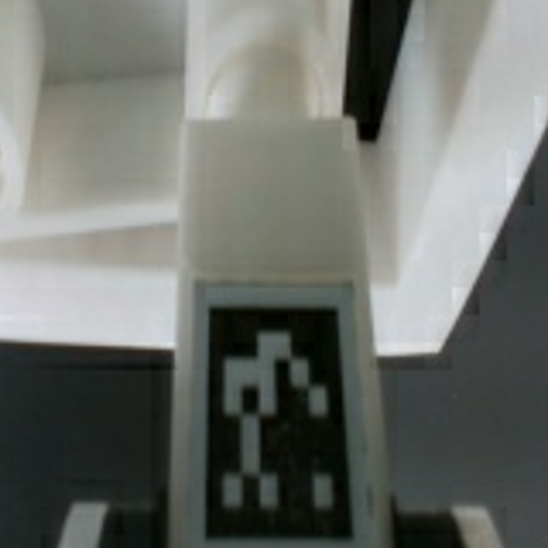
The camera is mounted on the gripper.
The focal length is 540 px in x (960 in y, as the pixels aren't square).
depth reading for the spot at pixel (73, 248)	13 cm
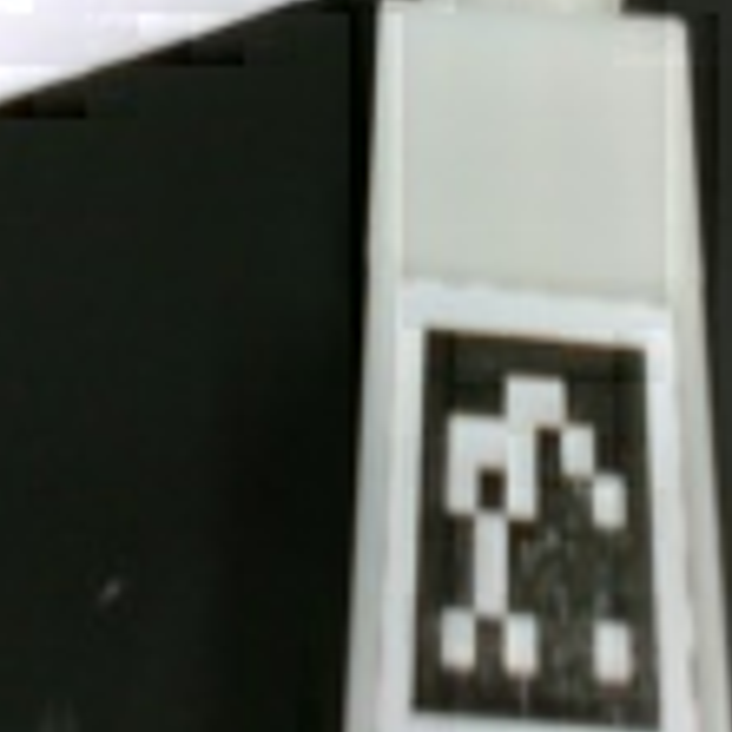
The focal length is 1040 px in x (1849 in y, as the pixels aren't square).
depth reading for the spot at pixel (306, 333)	13 cm
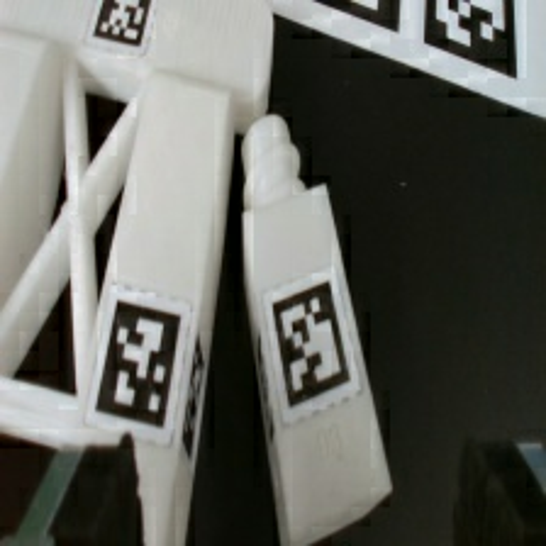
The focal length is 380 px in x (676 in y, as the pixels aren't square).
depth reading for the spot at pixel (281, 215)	13 cm
